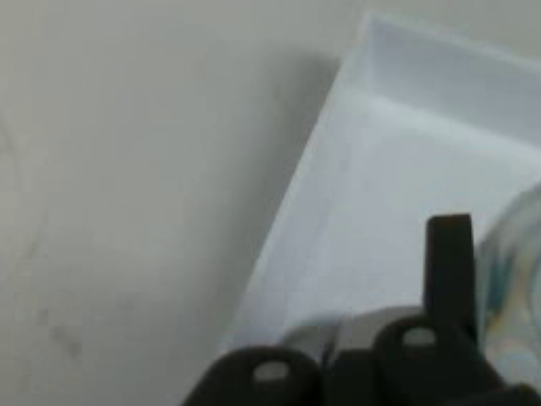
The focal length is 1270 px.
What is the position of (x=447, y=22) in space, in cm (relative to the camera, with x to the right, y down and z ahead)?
(7.9, -8.1, 56.3)

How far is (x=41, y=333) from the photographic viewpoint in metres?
0.535

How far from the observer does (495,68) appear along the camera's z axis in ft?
1.571

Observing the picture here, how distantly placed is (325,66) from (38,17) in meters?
0.129

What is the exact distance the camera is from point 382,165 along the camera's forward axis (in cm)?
54.0

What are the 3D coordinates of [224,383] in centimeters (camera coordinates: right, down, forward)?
(-0.5, 1.9, 13.8)

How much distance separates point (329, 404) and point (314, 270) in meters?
0.384

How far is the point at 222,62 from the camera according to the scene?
0.566 metres

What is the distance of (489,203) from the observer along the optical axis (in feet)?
1.739

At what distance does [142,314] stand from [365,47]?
0.475 feet

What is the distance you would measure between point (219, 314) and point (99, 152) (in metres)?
0.090

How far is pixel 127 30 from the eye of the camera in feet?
1.885

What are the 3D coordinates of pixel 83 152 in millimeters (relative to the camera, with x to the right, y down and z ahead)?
(-79, -22, 557)

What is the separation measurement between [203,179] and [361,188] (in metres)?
0.067

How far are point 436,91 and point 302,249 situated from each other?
0.086 meters

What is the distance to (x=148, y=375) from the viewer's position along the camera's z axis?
525mm

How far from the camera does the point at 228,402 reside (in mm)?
134

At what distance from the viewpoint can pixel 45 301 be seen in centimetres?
53.8
